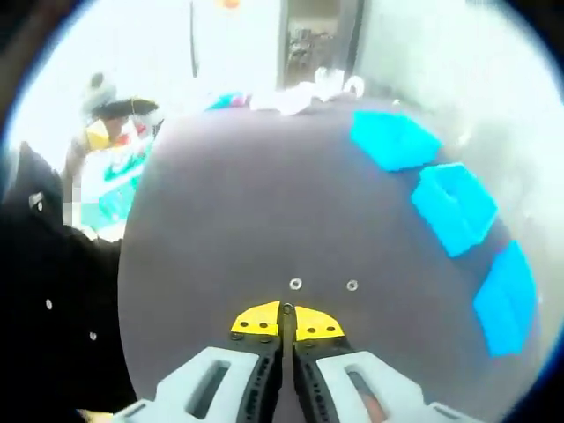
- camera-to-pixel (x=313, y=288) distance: 6.0 inches
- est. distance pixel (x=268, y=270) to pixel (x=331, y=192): 4.8 inches
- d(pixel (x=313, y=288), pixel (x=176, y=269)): 5.2 inches
